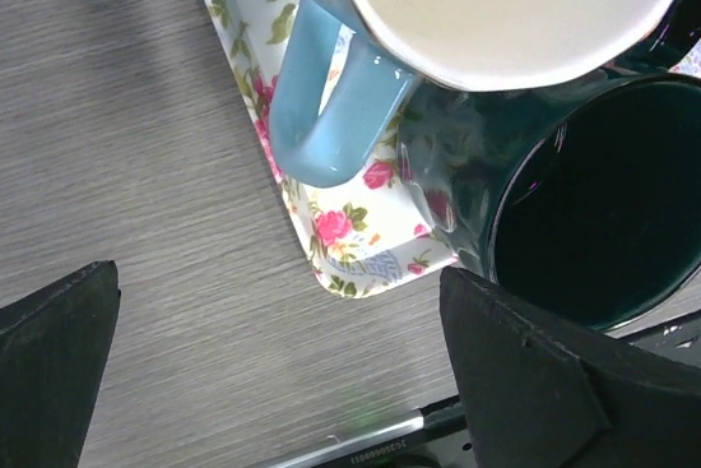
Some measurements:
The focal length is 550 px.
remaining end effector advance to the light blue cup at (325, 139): 0.3 inches
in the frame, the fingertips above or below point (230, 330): Above
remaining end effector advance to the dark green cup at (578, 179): 2.7 inches
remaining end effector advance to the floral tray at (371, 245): 2.7 inches
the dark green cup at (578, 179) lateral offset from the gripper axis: 4.7 inches right
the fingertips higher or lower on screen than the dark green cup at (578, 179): Lower
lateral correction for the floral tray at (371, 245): 1.7 inches right
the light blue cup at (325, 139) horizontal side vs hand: Right
